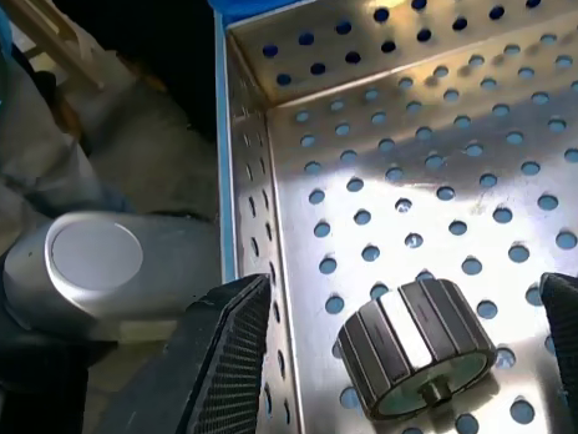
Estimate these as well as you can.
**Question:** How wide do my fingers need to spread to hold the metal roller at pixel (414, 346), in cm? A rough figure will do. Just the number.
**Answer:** 3

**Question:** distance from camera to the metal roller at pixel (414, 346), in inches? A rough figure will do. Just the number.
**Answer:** 4

